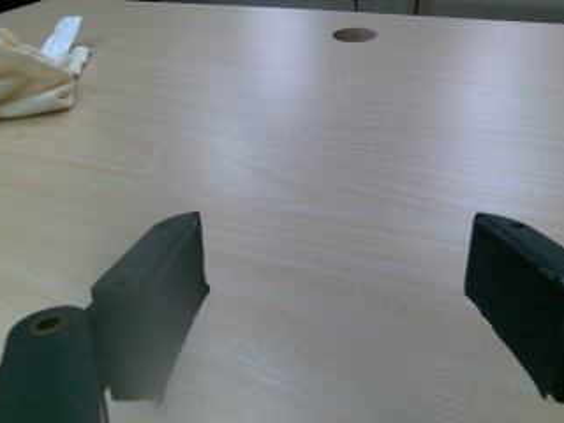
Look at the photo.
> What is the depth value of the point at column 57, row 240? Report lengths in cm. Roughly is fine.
About 21 cm
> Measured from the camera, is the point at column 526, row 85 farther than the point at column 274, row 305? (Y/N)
Y
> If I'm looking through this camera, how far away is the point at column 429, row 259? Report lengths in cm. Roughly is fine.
About 18 cm
